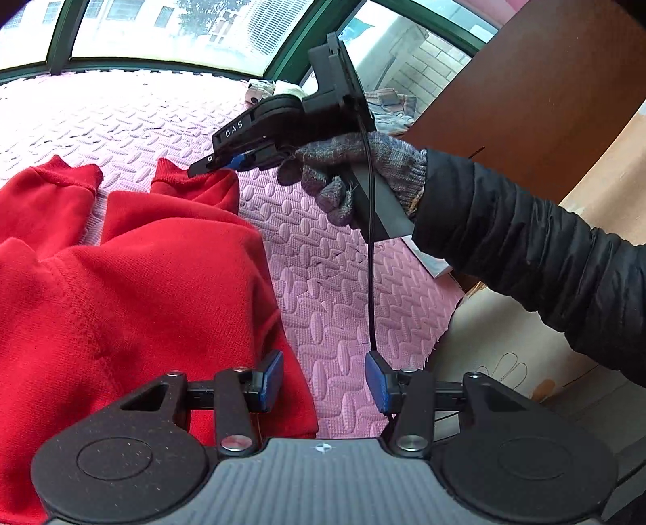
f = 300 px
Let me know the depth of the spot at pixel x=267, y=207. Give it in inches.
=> Maybe 13.8 inches.
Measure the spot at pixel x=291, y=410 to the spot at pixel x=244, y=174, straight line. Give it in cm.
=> About 31.3 centimeters.
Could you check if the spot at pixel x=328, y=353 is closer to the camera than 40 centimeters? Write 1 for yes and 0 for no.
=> 1
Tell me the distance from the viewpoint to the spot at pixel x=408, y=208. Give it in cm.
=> Estimated at 24.2 centimeters.
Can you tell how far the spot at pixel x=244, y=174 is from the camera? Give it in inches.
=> Depth: 14.5 inches.
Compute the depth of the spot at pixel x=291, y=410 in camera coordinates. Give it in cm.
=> Its depth is about 15.9 centimeters.
